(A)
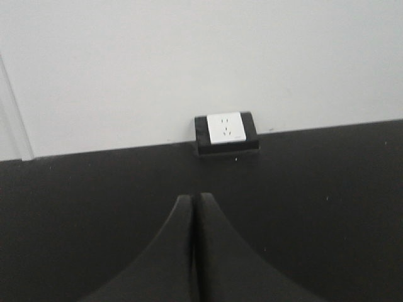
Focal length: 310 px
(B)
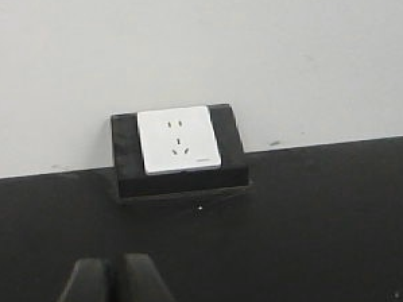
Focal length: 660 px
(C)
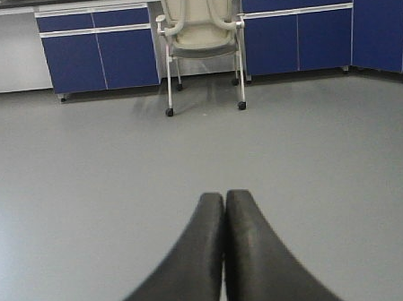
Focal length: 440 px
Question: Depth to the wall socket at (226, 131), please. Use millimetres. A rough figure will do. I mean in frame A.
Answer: 751

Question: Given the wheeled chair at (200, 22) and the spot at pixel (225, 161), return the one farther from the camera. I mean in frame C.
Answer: wheeled chair at (200, 22)

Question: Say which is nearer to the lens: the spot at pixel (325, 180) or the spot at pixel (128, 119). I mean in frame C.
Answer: spot at pixel (325, 180)

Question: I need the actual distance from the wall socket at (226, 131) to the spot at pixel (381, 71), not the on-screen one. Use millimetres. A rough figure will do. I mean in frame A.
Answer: 423

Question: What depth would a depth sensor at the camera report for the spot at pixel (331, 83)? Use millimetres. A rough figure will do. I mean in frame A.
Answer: 788

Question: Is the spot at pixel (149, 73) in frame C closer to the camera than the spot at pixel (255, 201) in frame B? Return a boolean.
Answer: False

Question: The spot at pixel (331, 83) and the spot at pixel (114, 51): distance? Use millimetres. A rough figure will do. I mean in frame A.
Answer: 538

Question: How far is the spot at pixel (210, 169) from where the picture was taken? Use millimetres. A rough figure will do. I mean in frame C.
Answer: 2192

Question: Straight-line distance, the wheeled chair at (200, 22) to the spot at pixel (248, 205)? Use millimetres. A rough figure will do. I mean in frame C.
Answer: 2651

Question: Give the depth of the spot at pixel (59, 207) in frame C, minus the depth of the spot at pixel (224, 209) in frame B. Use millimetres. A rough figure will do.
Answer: 1352

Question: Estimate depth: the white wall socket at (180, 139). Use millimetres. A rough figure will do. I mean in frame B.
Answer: 760

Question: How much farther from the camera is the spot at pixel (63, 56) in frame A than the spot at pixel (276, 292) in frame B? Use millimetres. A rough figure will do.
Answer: 140

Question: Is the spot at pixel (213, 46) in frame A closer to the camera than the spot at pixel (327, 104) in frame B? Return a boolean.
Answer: True

